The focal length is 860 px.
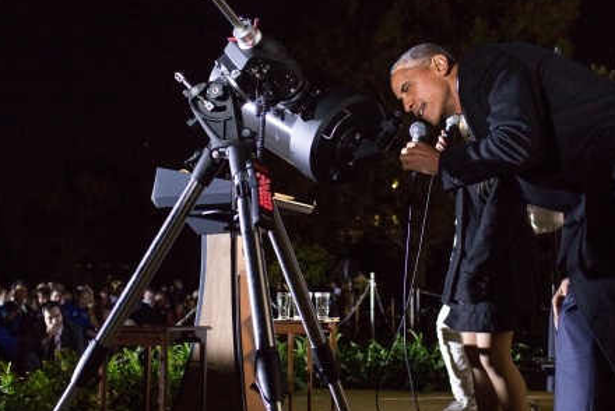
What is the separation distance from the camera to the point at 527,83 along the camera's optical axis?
234 centimetres

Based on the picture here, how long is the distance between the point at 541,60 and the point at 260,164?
0.96m

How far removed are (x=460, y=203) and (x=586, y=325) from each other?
2.15 metres

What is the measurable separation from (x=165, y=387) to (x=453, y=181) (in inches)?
87.1

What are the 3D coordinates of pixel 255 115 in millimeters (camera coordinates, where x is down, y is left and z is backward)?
(-320, 186, -3046)

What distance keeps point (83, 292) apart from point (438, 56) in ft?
36.2

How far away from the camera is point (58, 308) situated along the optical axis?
11552 millimetres

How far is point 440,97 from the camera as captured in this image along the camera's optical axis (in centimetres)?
298

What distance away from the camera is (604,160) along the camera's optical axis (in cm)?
225

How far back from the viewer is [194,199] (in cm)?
300

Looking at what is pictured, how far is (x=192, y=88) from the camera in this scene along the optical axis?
305cm

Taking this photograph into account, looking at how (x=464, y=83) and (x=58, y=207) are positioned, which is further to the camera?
(x=58, y=207)

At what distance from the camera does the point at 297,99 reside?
300 centimetres

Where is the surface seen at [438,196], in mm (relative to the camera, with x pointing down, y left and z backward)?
(-196, -2805, -18454)

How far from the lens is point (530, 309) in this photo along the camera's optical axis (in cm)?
401

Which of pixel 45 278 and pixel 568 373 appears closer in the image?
pixel 568 373

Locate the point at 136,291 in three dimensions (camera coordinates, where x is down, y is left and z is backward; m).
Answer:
(0.29, 0.58, -2.91)

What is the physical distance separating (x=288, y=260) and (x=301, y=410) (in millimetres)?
4550

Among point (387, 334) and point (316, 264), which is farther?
point (316, 264)

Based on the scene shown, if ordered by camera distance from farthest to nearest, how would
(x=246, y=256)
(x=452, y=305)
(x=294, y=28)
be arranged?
1. (x=294, y=28)
2. (x=452, y=305)
3. (x=246, y=256)

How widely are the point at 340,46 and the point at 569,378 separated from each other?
1764cm

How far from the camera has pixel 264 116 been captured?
2896 millimetres

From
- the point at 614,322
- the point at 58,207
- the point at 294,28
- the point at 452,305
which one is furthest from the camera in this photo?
the point at 58,207
